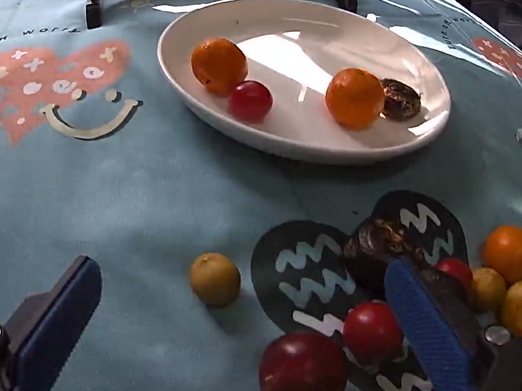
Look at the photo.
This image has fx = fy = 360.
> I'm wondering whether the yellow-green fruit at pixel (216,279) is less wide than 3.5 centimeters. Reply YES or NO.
YES
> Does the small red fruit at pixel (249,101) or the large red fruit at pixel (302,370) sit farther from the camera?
The small red fruit
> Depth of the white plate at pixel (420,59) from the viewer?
About 32.3 centimeters
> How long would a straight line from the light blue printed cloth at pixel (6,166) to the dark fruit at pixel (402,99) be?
About 30.2 centimeters
